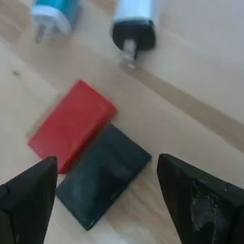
The camera is separated from the red flat rectangle at pixel (73, 124) by 15.9 cm.
The camera is separated from the black flat rectangle at pixel (103, 175) by 14.5 cm.
To line up with the red flat rectangle at pixel (73, 124), the gripper must shift left.
